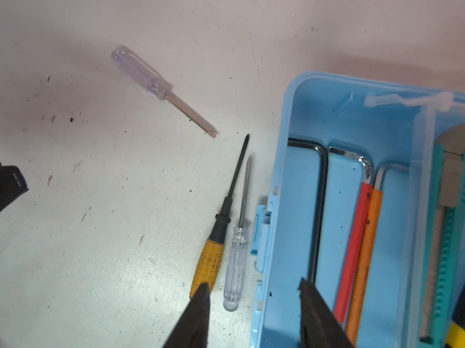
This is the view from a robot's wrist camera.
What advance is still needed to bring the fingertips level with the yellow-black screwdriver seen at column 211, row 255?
The yellow-black screwdriver seen at column 211, row 255: 4.5 inches.

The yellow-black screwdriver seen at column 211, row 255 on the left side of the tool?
yes

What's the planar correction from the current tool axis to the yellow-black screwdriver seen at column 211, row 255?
It's 1.4 inches left and 4.2 inches down.

